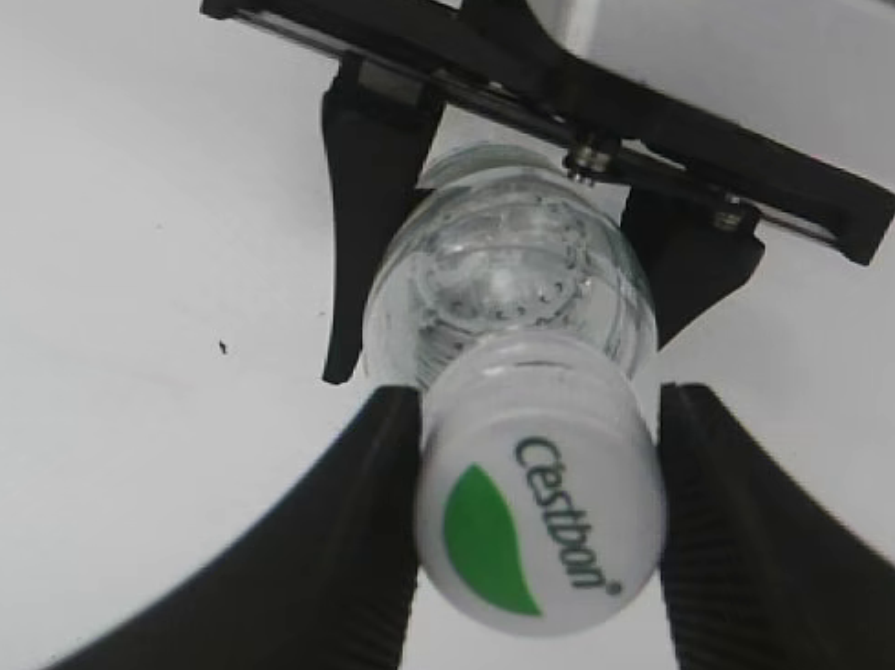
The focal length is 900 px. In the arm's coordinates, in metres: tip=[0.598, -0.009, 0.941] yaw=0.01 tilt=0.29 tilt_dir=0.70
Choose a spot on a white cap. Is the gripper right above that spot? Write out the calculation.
White cap: pixel (539, 509)
Going straight down, the gripper lands at: (543, 454)
Gap right in the image ~ -0.004 m
Gap up in the image ~ 0.000 m
Image right, in the arm's axes = (cos(yaw), sin(yaw)) = (cos(0.01), sin(0.01)) = (1.000, 0.010)
Image up, in the arm's axes = (-sin(yaw), cos(yaw)) = (-0.010, 1.000)
Move = gap right * image right + gap up * image up = -0.004 * (1.000, 0.010) + 0.000 * (-0.010, 1.000) = (-0.004, 0.000) m
Target = tip + move = (0.598, -0.009) + (-0.004, 0.000) = (0.594, -0.009) m
Length of the move = sqrt((-0.004)**2 + 0.000**2) = 0.004 m
Lined up (within 0.02 m)? 0.004 < 0.02, so yes
